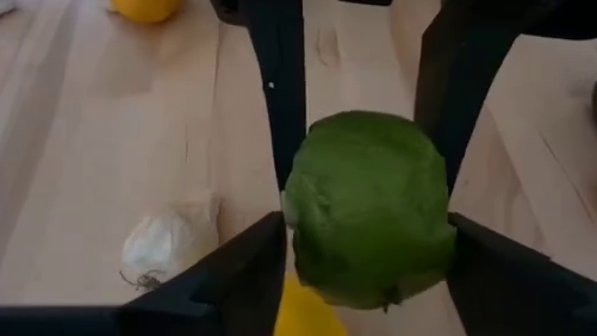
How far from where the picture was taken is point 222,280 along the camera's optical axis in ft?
0.225

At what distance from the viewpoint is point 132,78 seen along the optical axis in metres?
0.296

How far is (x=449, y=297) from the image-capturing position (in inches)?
7.25

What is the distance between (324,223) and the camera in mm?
85

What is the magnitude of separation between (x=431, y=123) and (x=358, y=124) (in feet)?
0.080

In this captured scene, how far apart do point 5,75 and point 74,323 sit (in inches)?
13.94

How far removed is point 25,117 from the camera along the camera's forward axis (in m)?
0.287

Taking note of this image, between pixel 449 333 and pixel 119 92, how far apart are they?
0.265 metres

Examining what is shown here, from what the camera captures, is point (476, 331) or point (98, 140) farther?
point (98, 140)

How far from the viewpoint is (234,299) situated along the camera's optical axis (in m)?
0.067

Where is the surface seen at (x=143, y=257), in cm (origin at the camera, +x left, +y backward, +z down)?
(6.8, -17.6, 4.0)

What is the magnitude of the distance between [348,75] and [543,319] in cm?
23.2

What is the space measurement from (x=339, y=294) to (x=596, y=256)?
17.2 cm

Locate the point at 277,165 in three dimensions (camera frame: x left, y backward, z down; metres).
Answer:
(0.006, -0.104, -0.001)

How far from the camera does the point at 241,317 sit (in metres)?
0.071

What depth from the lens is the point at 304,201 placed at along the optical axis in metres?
0.090

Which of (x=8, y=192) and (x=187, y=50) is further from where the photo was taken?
(x=187, y=50)

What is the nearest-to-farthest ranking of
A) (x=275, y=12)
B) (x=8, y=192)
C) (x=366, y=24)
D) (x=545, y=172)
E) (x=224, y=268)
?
1. (x=224, y=268)
2. (x=275, y=12)
3. (x=545, y=172)
4. (x=8, y=192)
5. (x=366, y=24)

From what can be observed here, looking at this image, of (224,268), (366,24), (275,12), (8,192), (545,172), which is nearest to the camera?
(224,268)

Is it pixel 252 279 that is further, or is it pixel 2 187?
pixel 2 187

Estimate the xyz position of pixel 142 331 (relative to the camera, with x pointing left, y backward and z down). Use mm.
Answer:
(16, -43, 17)

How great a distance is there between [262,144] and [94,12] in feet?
0.711

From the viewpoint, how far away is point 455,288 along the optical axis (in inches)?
3.61
